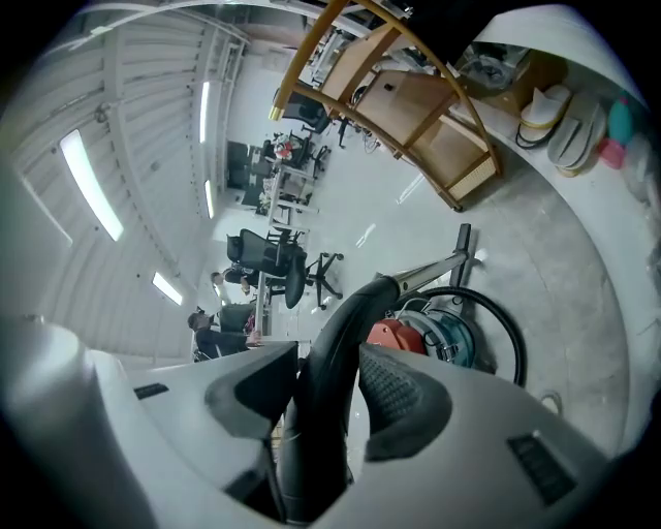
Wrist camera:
| the surface at (x=363, y=242)/the surface at (x=394, y=151) closer to camera | The surface at (x=394, y=151). |
| the surface at (x=188, y=209)/the surface at (x=203, y=210) closer to camera | The surface at (x=188, y=209). |
| the surface at (x=324, y=200)/the surface at (x=183, y=262) closer to camera | The surface at (x=324, y=200). |
